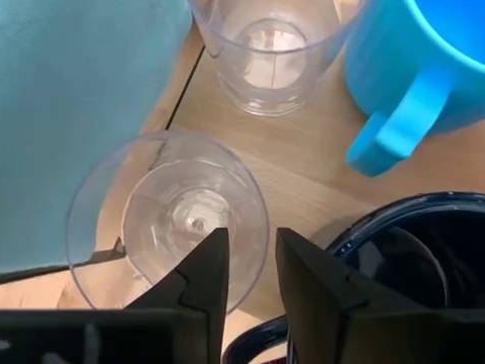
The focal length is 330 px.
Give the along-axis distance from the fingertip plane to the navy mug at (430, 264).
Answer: 1.9 in
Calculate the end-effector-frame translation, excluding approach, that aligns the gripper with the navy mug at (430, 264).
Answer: Right by 3.8 in, down by 1.7 in
